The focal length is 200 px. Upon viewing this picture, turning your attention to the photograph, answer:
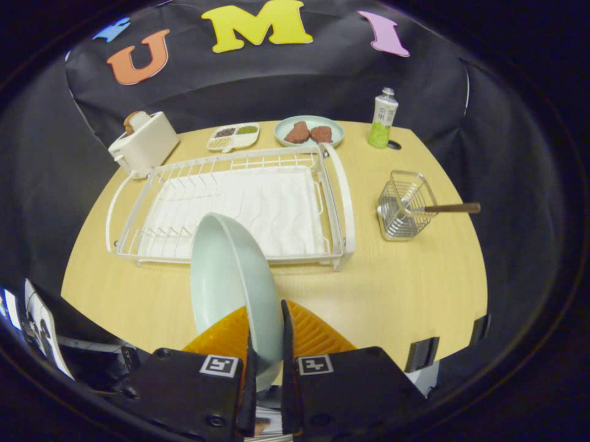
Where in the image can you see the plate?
[232, 280]

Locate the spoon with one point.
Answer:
[446,209]

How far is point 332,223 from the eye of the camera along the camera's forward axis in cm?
34.3

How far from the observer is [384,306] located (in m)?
0.268

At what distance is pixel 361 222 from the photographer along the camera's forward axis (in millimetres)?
370

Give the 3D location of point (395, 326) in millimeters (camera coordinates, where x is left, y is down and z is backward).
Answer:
(-170, 190, -244)

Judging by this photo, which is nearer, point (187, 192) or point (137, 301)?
point (137, 301)

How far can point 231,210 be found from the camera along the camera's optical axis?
0.379 m

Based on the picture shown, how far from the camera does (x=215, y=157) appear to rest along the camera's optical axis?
396mm

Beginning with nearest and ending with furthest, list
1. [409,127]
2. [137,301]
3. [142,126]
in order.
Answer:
1. [137,301]
2. [142,126]
3. [409,127]

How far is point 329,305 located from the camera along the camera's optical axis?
273mm

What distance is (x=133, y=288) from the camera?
0.270m

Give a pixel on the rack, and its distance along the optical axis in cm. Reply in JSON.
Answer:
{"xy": [241, 202], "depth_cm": 39.0}

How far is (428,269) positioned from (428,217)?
0.126 meters

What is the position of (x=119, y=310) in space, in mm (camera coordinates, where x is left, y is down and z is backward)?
(345, 209, -234)

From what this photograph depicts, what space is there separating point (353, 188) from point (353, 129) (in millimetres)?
352

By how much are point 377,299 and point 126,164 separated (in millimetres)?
690

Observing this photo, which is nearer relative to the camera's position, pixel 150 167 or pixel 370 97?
pixel 150 167

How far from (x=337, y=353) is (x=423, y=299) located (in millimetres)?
309

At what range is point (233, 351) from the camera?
7.4 cm
